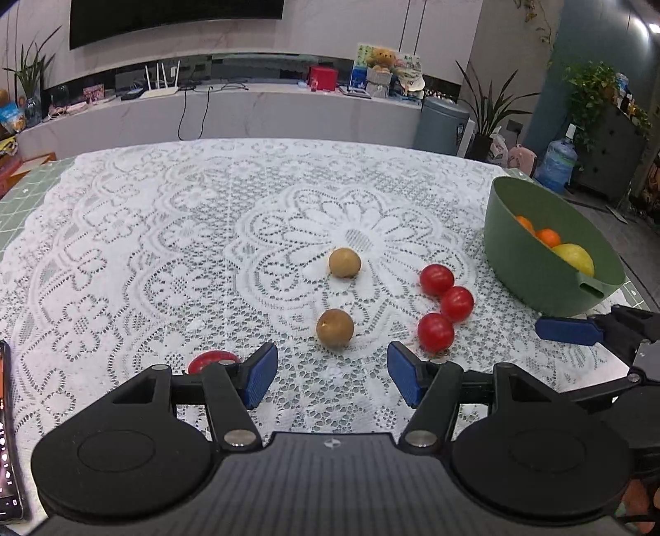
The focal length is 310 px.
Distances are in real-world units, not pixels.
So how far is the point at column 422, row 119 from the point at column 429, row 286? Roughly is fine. Roughly 1.5 m.
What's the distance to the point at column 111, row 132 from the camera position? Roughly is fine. I'd estimate 1.2 m.
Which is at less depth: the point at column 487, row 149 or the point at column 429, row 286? Going with the point at column 429, row 286.
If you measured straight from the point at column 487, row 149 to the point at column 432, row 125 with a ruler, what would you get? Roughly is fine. About 0.6 m.
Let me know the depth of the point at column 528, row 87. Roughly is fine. 1.6 m or so.
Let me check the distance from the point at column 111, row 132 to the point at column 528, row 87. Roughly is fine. They're about 2.7 m apart.
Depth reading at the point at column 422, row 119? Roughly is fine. The point at column 422, row 119 sits about 1.4 m away.
